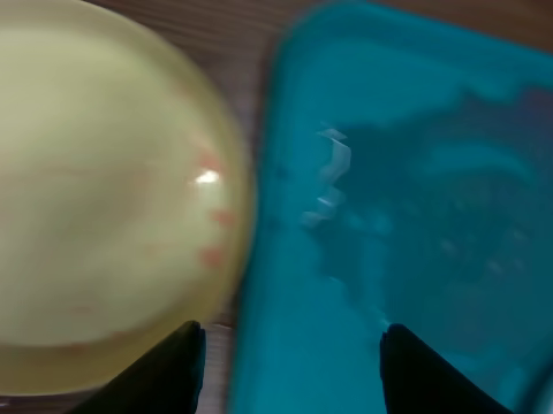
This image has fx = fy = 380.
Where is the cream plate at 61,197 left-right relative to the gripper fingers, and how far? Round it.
left by 5 inches

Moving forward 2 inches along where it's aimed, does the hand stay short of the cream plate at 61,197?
yes

